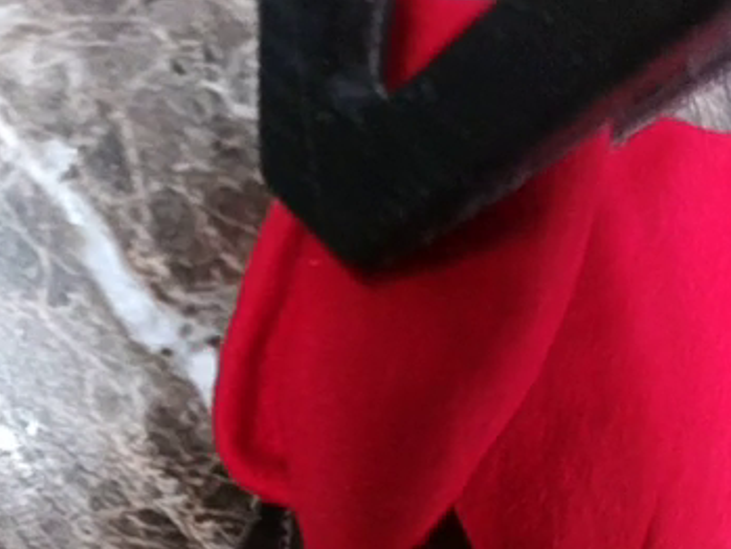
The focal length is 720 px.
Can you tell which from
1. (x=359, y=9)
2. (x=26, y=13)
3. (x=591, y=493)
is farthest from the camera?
(x=591, y=493)

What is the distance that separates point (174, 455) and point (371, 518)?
34 millimetres

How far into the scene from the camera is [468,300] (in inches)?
2.70

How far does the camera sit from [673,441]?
0.358 ft

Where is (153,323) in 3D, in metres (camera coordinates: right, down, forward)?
(-0.027, 0.006, 0.091)

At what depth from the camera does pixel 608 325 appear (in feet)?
0.341

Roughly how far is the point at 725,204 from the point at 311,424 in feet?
0.263

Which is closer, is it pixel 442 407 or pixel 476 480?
pixel 442 407

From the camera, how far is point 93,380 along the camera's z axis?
0.290ft

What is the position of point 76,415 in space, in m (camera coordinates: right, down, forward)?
(-0.038, 0.019, 0.088)

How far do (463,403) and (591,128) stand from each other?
0.033 metres

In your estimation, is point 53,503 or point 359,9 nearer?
point 359,9

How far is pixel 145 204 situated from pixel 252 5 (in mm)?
31

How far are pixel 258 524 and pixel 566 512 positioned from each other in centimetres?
5.7

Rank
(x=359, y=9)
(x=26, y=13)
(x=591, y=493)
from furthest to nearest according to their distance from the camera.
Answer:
(x=591, y=493)
(x=26, y=13)
(x=359, y=9)

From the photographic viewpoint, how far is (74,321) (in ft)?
0.287

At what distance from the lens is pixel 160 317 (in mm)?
91

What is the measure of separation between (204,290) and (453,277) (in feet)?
0.125

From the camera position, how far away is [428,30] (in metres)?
0.061

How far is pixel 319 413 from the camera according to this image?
2.86 inches

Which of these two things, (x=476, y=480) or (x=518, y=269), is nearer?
(x=518, y=269)

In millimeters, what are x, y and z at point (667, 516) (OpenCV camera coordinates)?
(51, 41, 109)

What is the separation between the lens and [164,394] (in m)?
0.091
